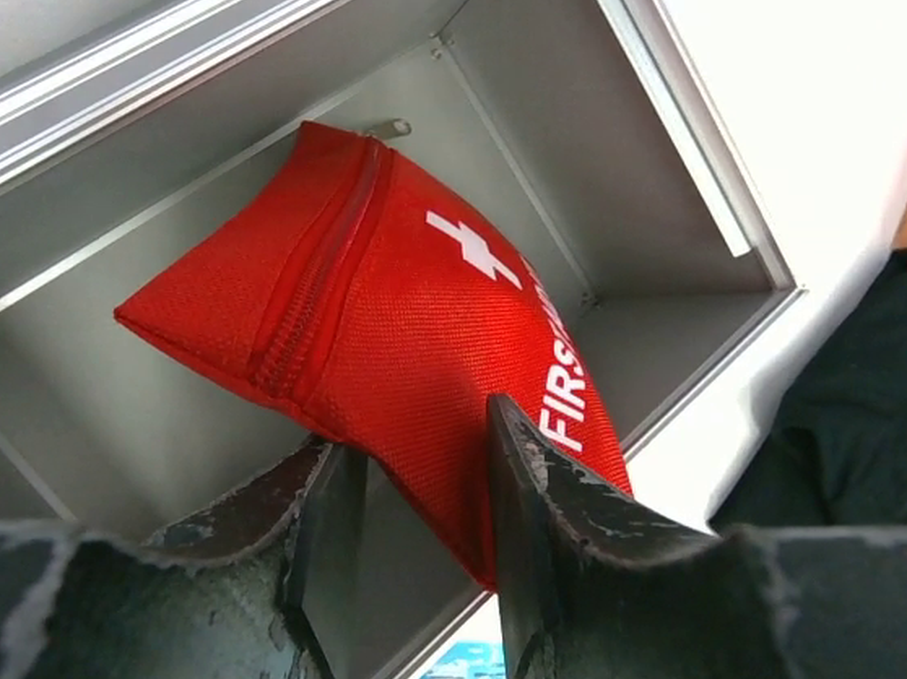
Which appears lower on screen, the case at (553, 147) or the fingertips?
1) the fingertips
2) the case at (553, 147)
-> 1
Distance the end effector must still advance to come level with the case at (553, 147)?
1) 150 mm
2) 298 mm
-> 1
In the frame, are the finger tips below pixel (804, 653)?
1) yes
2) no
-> 2
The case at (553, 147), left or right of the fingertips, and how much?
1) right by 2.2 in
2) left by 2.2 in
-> 1
